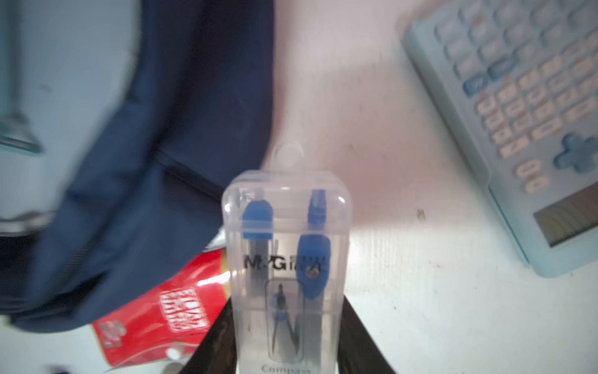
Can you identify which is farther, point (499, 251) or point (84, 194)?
point (499, 251)

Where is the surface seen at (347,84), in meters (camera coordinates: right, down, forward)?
(0.036, -0.061, 0.134)

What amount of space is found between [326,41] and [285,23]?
0.092ft

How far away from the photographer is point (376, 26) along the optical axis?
12.7cm

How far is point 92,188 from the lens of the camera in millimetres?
116

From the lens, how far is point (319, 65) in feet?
0.438

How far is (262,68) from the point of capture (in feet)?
0.418

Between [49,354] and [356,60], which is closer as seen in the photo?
[356,60]

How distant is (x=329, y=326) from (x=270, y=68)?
129mm

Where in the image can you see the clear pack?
(287, 246)

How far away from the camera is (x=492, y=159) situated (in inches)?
5.12

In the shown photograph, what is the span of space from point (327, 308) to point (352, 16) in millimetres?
148

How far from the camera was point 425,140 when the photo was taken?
134 mm

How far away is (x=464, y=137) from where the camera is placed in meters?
0.130

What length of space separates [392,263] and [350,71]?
0.411ft

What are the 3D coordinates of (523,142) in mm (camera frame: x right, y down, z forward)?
(141, -25, 127)

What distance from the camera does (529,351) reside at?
0.147m

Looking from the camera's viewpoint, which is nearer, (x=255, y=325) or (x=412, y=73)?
(x=255, y=325)

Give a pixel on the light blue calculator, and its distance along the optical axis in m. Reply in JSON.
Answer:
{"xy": [518, 112], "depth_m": 0.124}
